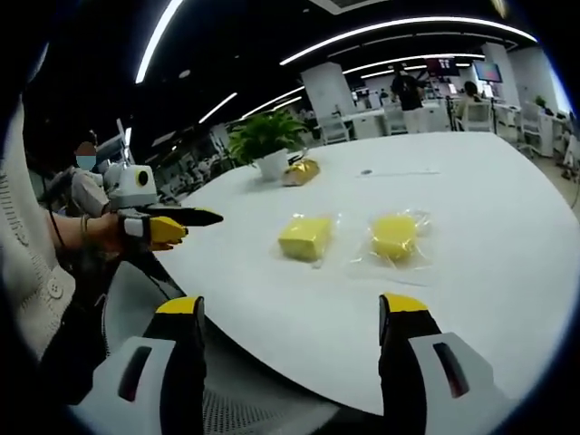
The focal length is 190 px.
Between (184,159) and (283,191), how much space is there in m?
5.626

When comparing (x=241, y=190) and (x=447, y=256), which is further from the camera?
(x=241, y=190)

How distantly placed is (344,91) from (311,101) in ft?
3.326

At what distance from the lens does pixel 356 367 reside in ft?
0.493

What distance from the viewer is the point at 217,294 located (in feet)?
1.115

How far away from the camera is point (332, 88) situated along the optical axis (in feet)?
14.526

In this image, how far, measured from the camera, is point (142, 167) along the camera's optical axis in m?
0.220

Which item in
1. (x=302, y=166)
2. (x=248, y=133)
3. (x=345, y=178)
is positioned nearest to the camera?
(x=345, y=178)

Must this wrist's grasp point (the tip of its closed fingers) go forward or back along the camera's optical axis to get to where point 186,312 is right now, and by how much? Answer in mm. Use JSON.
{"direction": "back", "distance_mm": 50}

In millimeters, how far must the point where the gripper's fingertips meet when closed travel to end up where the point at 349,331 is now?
127

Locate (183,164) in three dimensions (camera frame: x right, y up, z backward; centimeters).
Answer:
(-329.6, 153.5, -505.5)

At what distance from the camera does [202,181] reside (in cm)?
533.4

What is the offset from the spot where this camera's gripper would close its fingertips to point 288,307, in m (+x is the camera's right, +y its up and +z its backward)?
(-0.015, -0.085, -0.137)

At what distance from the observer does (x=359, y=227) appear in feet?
1.225

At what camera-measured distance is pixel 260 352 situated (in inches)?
8.10

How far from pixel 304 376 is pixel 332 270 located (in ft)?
0.580

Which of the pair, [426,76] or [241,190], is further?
[426,76]

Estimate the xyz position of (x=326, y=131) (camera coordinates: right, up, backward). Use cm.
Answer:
(67.9, 159.1, -339.6)

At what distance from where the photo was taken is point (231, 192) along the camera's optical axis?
3.484 feet

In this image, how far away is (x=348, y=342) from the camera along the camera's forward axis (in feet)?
0.602

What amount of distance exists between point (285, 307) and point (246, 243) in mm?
251

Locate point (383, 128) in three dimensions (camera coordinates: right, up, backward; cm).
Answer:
(158.8, 148.5, -277.5)

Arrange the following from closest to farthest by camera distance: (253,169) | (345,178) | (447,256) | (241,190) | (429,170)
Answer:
(447,256)
(429,170)
(345,178)
(241,190)
(253,169)

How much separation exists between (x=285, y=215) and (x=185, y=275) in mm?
332

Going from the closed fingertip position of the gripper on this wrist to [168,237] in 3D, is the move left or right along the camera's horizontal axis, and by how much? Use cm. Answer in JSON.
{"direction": "left", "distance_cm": 14.5}

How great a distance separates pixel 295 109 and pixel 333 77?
58.50 inches
